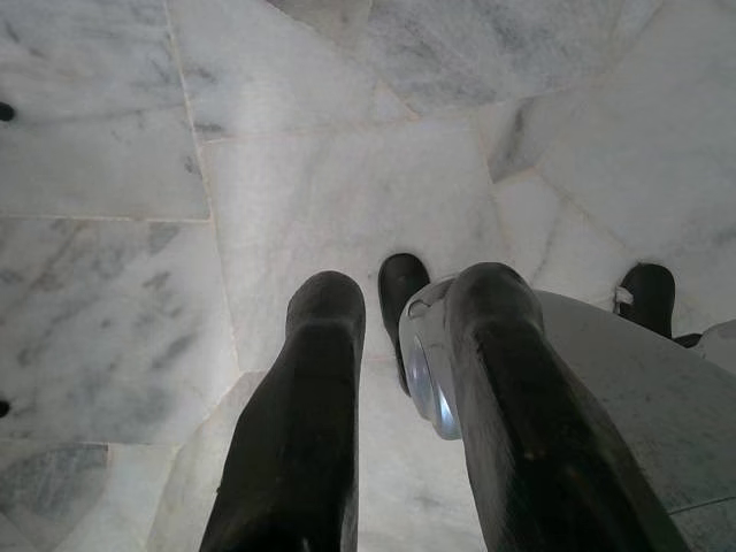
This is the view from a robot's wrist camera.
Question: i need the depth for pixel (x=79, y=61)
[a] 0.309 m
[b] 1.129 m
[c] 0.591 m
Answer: [c]

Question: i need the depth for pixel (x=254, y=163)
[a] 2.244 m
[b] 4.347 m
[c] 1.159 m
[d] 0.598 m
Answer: [d]

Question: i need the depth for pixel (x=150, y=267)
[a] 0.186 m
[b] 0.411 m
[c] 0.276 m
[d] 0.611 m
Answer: [d]

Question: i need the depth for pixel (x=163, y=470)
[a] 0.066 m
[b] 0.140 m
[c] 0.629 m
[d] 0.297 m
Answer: [c]

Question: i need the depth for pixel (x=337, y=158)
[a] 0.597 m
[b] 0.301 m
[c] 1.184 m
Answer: [a]

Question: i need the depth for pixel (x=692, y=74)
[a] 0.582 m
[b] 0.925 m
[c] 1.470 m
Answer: [a]

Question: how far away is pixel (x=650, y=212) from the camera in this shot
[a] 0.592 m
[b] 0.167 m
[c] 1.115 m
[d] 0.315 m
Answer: [a]

